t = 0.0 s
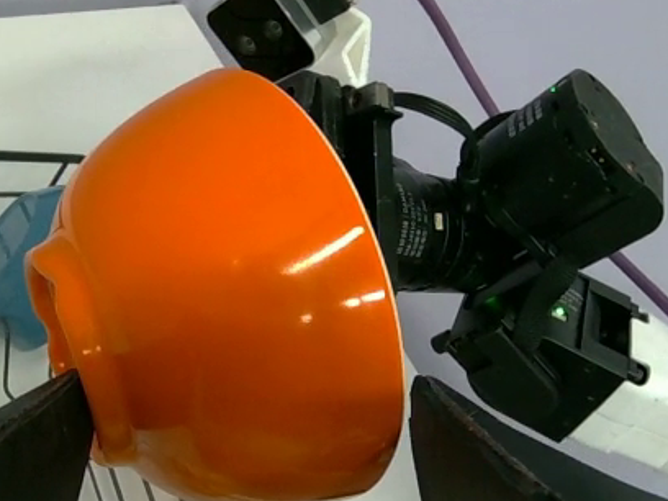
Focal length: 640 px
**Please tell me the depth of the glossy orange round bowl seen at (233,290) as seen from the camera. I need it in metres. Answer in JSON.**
{"estimate_m": 0.120}

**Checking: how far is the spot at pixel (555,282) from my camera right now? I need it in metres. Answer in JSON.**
{"estimate_m": 0.287}

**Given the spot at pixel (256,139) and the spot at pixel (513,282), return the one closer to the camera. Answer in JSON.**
{"estimate": "spot at pixel (256,139)"}

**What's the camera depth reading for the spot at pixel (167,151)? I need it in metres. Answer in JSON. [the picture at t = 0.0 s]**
{"estimate_m": 0.130}

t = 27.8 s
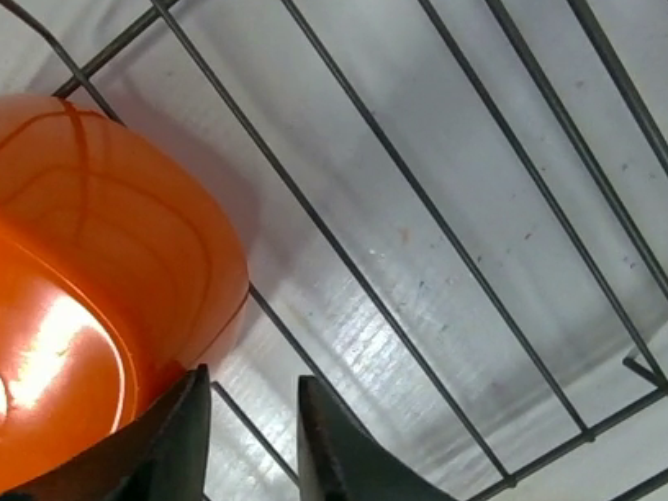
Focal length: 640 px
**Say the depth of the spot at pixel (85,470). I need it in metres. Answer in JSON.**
{"estimate_m": 0.083}

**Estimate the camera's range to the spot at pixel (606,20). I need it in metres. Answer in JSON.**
{"estimate_m": 0.213}

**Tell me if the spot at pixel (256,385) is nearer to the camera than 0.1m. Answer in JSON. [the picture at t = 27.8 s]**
{"estimate": false}

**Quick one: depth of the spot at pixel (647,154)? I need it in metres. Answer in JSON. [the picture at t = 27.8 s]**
{"estimate_m": 0.223}

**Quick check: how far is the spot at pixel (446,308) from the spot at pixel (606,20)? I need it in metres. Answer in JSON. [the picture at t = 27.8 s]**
{"estimate_m": 0.104}

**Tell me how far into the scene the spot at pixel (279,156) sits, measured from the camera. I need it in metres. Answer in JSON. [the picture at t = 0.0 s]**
{"estimate_m": 0.127}

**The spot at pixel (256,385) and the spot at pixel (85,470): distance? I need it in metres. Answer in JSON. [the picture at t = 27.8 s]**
{"estimate_m": 0.151}

